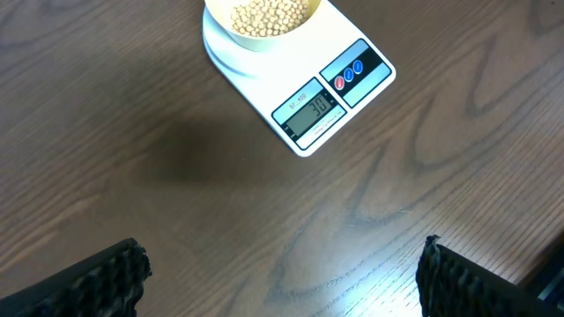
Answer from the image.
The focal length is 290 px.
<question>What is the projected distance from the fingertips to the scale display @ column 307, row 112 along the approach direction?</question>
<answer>The scale display @ column 307, row 112 is 23.8 centimetres ahead.</answer>
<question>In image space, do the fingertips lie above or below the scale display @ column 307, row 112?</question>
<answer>The fingertips appear below the scale display @ column 307, row 112 in the photo.</answer>
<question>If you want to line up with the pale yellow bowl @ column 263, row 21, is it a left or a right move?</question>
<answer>My answer: left.</answer>
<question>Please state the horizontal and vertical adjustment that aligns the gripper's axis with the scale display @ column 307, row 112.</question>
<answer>It's 2.7 centimetres right and 2.2 centimetres down.</answer>
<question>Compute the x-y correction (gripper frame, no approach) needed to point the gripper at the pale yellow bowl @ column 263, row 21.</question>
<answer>It's 2.1 centimetres left and 7.0 centimetres up.</answer>
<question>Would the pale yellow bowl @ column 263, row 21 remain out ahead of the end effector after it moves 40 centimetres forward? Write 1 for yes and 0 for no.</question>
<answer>0</answer>
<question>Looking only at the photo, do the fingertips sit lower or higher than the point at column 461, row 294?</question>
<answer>The fingertips are higher in the photo.</answer>
